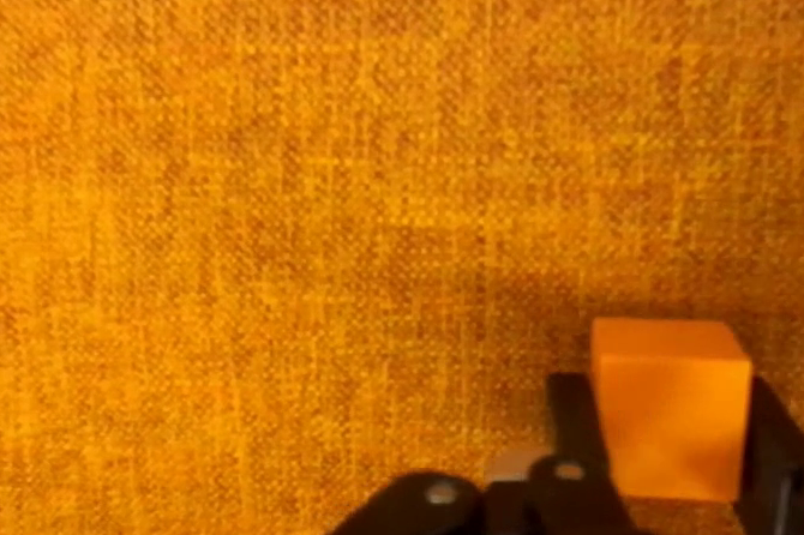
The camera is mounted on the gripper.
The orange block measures 2.5 cm across.
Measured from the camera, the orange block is 14.6 cm away.
